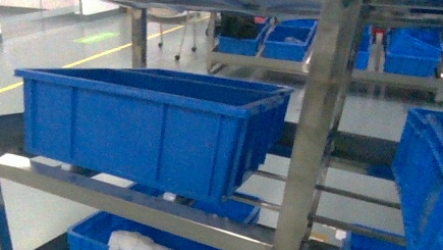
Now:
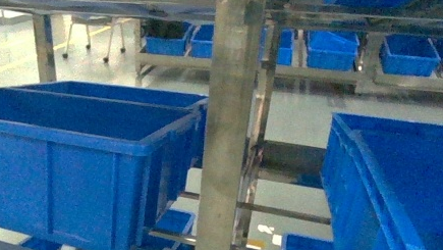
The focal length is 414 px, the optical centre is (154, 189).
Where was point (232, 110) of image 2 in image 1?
[327, 75]
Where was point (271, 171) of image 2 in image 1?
[342, 161]
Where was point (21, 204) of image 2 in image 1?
[135, 156]
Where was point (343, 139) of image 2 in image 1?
[418, 127]
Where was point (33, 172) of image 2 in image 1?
[148, 129]
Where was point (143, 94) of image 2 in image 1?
[226, 82]
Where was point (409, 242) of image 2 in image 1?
out of view
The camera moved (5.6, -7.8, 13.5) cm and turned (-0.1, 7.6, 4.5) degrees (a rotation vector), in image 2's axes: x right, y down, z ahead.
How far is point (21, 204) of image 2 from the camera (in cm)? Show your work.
Same point in image 1: (135, 156)
Lens distortion: small
Without the rotation = (135, 156) rotated by (0.1, -7.6, -4.5) degrees = (77, 159)
Parallax in x = 77 - 21 = 56 px
Pixels from centre = 77 - 154 = -77 px
Depth = (focal length * move right - pixels from centre * move ahead) / parallax = (414 * 5.6 - (-77) * 13.5) / 56 = (2318.4 - (-1039.5)) / 56 = 3357.9 / 56 = 60.0 cm
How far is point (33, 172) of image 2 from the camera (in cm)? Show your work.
Same point in image 1: (148, 129)
Lens distortion: small
Without the rotation = (148, 129) rotated by (0.1, -7.6, -4.5) degrees = (88, 130)
Parallax in x = 88 - 33 = 55 px
Pixels from centre = 88 - 154 = -66 px
Depth = (focal length * move right - pixels from centre * move ahead) / parallax = (414 * 5.6 - (-66) * 13.5) / 55 = (2318.4 - (-891)) / 55 = 3209.4 / 55 = 58.4 cm
